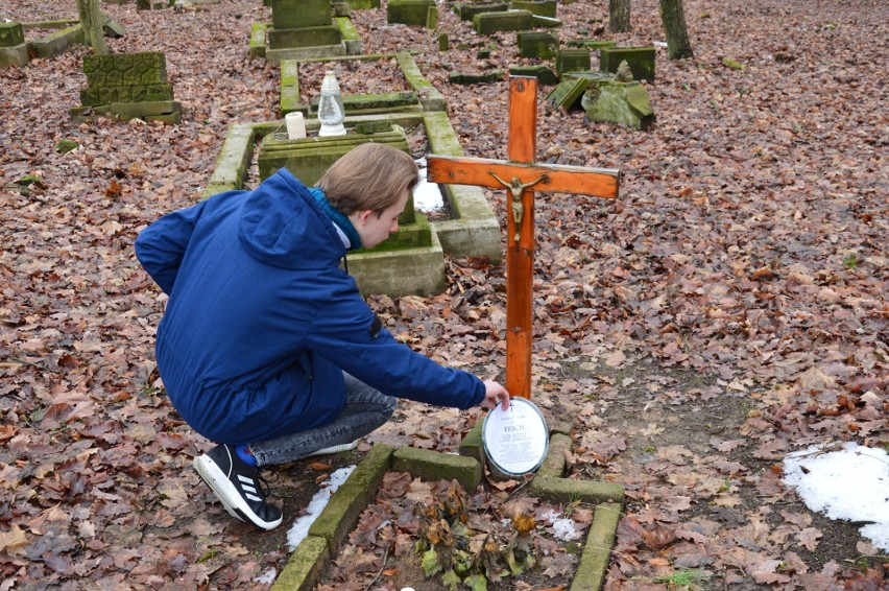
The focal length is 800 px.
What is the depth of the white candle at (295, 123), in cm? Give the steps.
Opposite edges: (293, 111), (297, 139)
Real span ≈ 22.5 cm
Apparent span = √((297 − 293)² + (139 − 111)²) = 28 px
Depth = focal length × real span / apparent span = 800 × 22.5 / 28 = 642.9 cm
